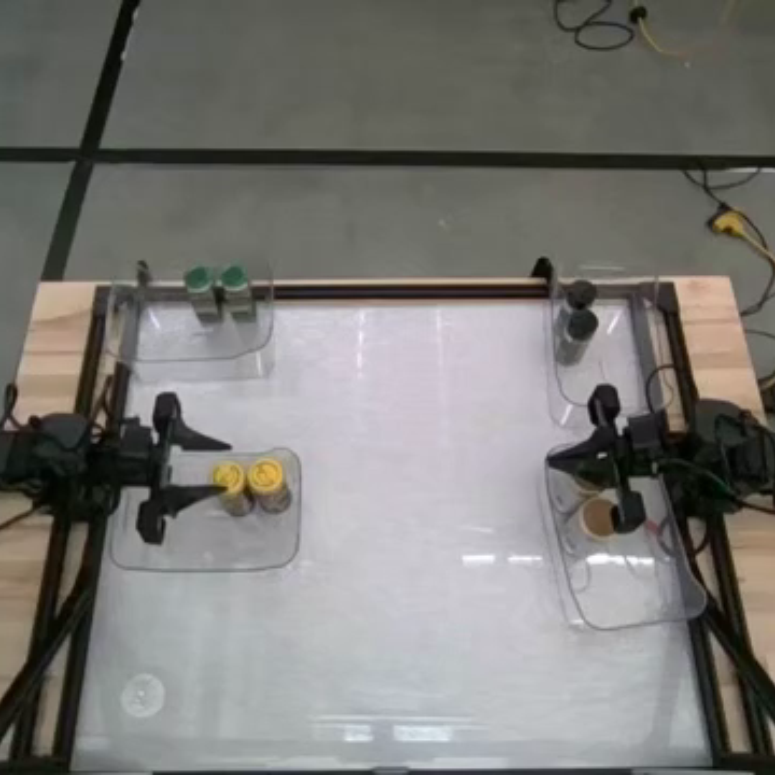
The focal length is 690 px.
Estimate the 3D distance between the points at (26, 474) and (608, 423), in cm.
73.9
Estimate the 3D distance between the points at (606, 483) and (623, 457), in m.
0.047
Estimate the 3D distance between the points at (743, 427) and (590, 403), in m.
0.202
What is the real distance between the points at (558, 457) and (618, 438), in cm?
8.1
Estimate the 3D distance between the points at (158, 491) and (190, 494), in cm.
3.9
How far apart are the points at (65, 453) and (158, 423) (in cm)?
14.0
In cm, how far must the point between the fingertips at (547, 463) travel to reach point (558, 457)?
1.6
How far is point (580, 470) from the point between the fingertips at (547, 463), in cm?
4.1
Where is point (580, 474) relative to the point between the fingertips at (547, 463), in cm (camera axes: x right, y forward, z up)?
4.2, -0.1, -1.4
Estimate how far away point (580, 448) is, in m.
0.881
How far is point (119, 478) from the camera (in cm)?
85.3
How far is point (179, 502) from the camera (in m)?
0.872
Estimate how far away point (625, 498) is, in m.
0.828
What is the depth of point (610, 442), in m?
0.873
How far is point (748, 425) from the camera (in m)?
0.785
